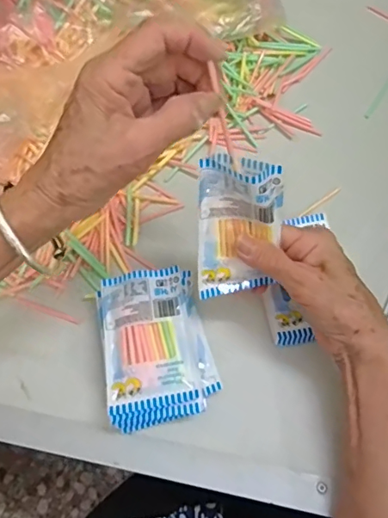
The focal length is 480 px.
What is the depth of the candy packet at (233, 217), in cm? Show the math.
Opposite edges: (226, 154), (225, 295)
Physical size ≈ 9.9 cm
Apparent size = √((226 − 225)² + (295 − 154)²) = 141 px
Depth = focal length × physical size ÷ apparent size = 480 × 9.9 ÷ 141 = 33.7 cm
